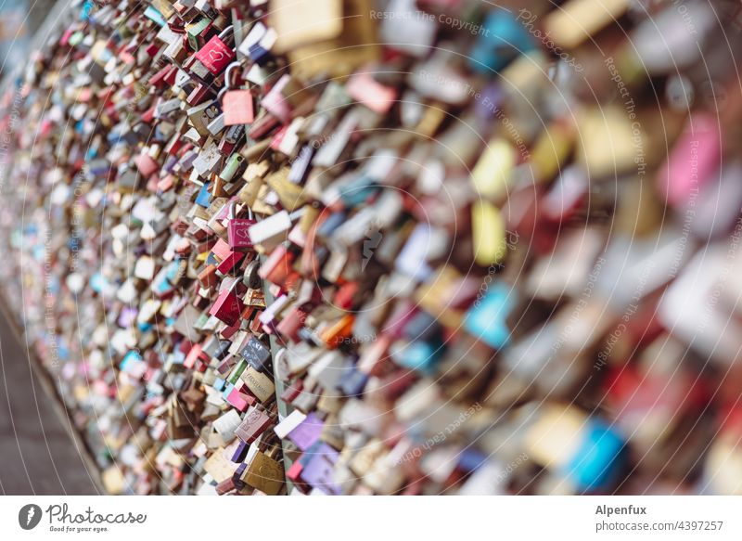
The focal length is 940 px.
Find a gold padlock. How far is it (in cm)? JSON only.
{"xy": [265, 472], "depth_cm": 98.6}
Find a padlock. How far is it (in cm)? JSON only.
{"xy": [236, 101], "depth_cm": 99.5}
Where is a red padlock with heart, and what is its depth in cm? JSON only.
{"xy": [216, 53], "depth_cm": 101.2}
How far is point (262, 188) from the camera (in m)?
0.974
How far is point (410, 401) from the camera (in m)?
0.915
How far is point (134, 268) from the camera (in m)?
1.187
